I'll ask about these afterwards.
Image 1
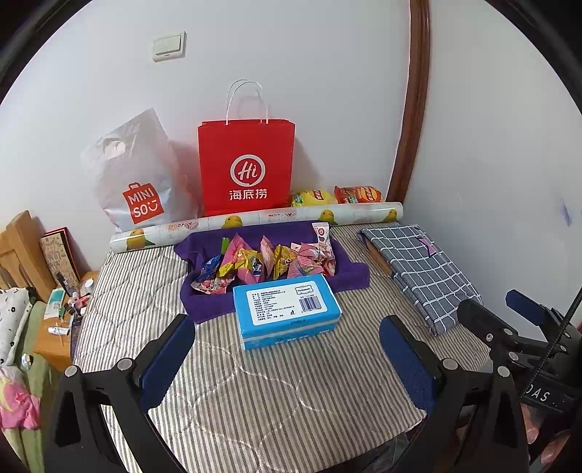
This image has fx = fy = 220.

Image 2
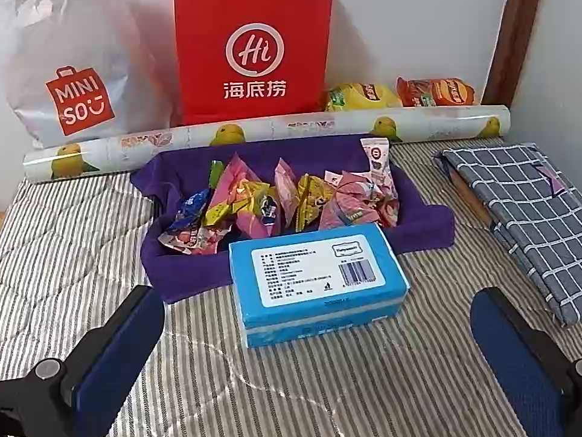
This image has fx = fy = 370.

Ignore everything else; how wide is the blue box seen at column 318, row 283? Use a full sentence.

From the image, the width of the blue box seen at column 318, row 283 is estimated at 9.6 centimetres.

